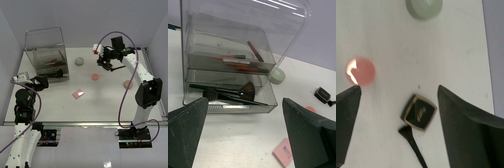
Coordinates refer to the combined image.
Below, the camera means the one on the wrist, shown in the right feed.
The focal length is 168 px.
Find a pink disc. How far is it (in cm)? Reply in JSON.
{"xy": [359, 71], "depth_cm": 31.6}
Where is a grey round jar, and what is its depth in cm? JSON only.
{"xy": [424, 0], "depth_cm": 34.7}
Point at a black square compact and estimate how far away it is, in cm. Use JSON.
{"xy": [419, 113], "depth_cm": 36.1}
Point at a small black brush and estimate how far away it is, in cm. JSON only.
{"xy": [414, 146], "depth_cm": 37.5}
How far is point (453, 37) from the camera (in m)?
0.410
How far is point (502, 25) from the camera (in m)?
0.401
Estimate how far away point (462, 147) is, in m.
0.087
